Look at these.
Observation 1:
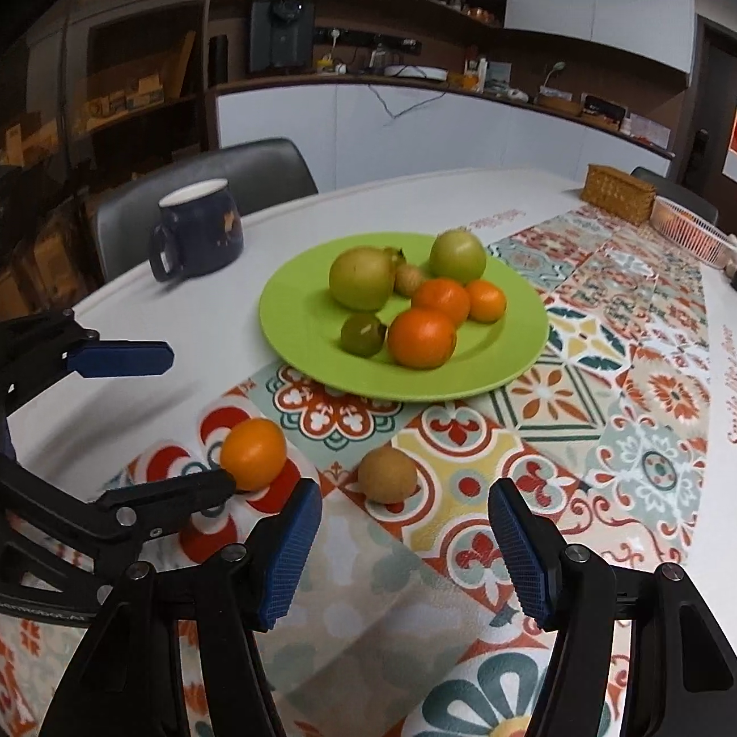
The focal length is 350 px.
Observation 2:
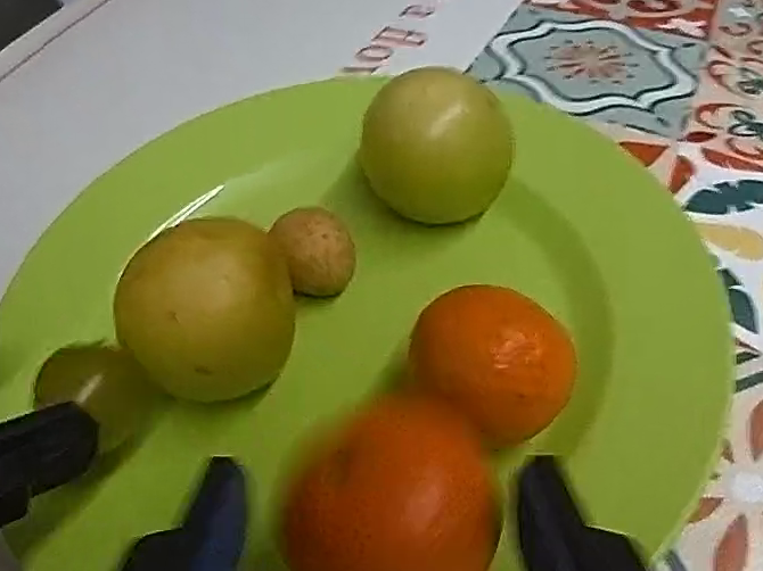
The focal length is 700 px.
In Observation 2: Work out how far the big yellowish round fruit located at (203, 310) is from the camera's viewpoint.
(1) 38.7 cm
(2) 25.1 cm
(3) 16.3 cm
(3) 16.3 cm
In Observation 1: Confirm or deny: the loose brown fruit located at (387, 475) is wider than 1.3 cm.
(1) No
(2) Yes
(2) Yes
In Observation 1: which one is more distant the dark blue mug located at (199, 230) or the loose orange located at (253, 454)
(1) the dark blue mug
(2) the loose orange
(1) the dark blue mug
